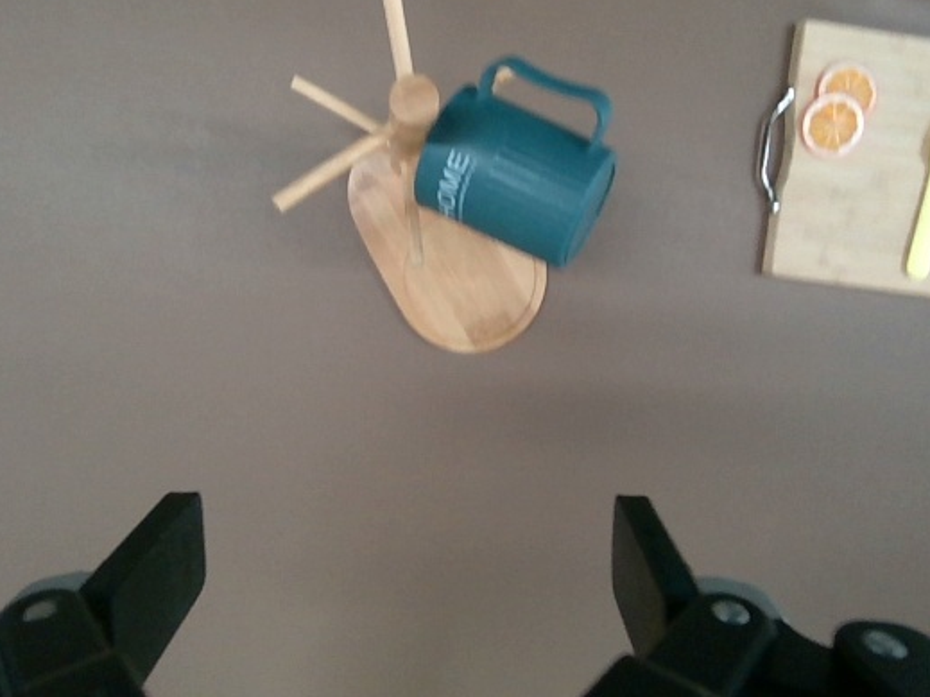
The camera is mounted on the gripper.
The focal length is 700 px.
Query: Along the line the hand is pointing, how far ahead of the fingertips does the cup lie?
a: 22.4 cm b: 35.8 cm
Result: a
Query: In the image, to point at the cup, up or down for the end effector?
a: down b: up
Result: b
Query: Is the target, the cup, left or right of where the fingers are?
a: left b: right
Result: b
